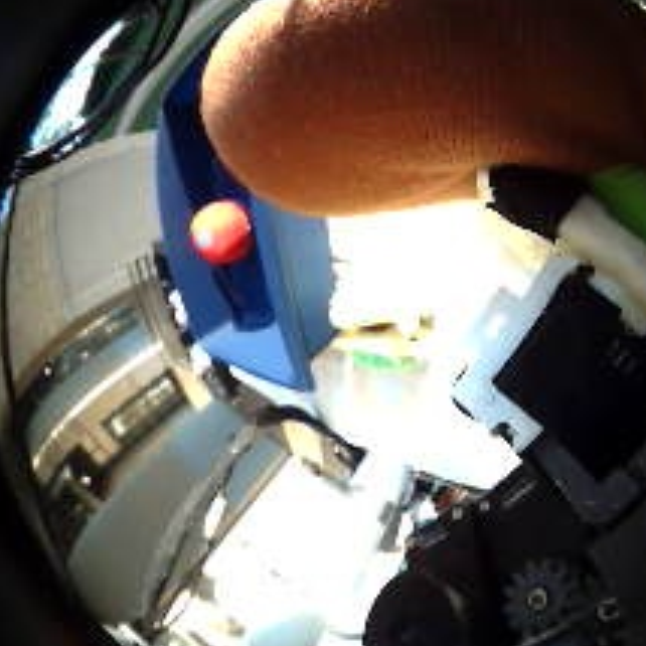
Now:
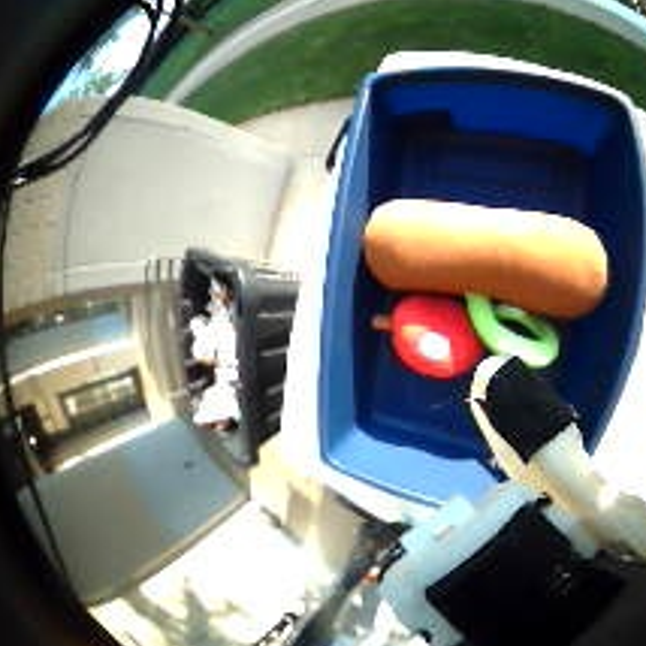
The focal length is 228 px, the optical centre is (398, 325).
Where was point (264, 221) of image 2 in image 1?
hidden
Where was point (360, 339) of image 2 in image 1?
hidden
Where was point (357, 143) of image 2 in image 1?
[160, 143]
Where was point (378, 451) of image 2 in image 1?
[230, 337]
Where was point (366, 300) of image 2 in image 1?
hidden
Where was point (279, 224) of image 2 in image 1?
hidden
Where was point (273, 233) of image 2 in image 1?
hidden
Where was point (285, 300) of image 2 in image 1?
hidden
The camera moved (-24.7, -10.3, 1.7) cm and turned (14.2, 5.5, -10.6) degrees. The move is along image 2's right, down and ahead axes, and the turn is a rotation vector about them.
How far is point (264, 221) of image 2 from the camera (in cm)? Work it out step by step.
Match in image 1: hidden, so can't triangulate
Estimated depth ≈ 118.3 cm
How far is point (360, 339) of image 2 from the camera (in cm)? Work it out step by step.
Match in image 1: hidden, so can't triangulate
Estimated depth ≈ 24.0 cm
